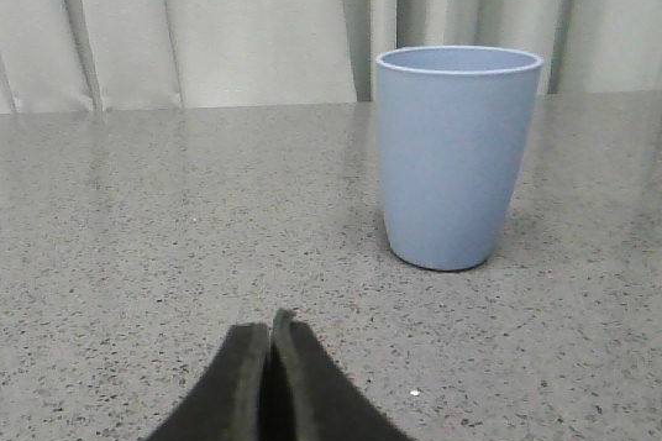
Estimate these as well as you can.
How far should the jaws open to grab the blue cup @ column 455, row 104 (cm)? Around 6.5cm, I'd say.
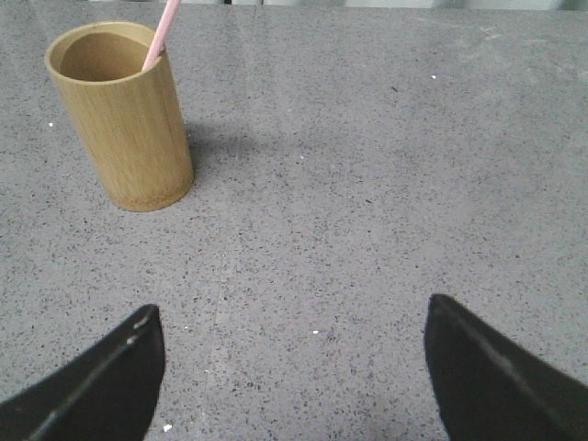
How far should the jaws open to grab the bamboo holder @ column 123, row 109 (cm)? Around 7.6cm, I'd say.
